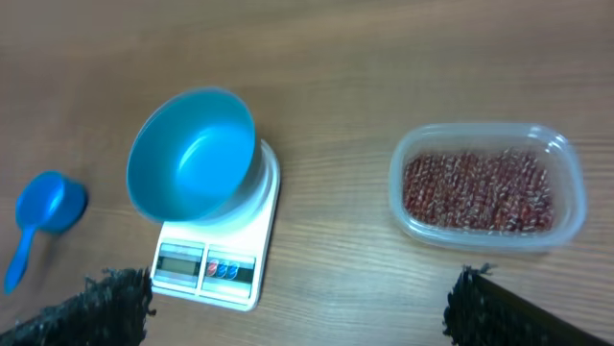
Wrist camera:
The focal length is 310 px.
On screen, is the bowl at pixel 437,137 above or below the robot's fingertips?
above
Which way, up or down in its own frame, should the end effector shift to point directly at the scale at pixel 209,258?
down
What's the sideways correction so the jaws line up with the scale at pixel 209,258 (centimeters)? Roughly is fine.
left 12
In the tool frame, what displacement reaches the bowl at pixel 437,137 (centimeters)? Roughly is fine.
right 14, down 3, forward 24
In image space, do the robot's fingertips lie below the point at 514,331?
no
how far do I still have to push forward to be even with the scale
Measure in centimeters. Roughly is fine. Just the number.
24
